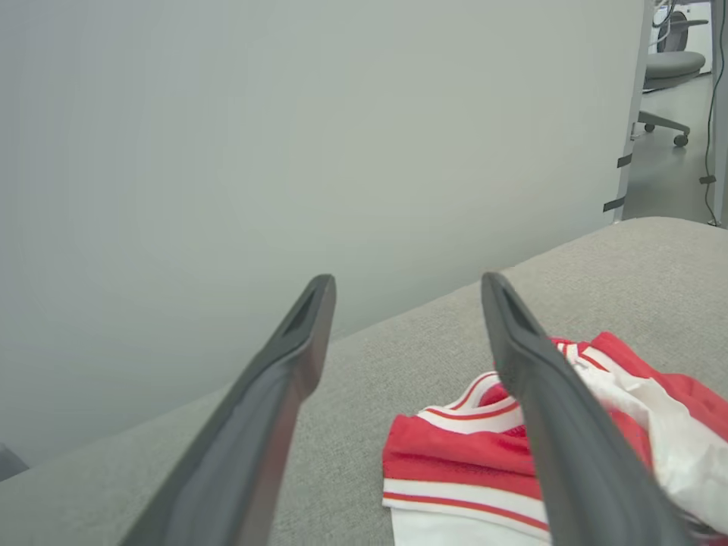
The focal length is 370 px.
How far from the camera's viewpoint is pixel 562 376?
69 mm

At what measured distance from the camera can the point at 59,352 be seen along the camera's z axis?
0.518 m

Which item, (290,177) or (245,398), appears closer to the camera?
(245,398)

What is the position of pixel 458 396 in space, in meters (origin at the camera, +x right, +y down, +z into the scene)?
(0.078, 0.102, 0.302)

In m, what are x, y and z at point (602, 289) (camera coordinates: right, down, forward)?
(0.268, 0.019, 0.394)

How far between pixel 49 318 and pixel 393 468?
0.499m

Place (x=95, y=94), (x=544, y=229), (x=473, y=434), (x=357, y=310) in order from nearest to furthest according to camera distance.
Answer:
1. (x=473, y=434)
2. (x=95, y=94)
3. (x=357, y=310)
4. (x=544, y=229)

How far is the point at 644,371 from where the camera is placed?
9.73 inches

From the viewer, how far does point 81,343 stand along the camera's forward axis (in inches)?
20.54

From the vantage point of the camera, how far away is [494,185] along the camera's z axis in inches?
24.47

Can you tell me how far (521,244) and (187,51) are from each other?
2.014ft

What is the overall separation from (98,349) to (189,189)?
263mm

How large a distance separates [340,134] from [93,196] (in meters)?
0.308

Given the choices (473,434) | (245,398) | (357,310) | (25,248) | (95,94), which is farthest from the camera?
(357,310)

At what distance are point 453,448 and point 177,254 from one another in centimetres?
43.4

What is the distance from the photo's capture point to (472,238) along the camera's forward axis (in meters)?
0.656

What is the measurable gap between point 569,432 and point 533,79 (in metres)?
0.642

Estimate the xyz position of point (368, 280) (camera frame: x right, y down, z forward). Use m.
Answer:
(0.008, 0.012, 0.623)

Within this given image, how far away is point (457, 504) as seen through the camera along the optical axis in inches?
8.75

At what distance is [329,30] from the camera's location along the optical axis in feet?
1.458

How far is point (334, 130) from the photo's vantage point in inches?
19.67

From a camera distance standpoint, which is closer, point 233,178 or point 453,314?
point 453,314

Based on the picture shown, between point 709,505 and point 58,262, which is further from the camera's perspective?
point 58,262
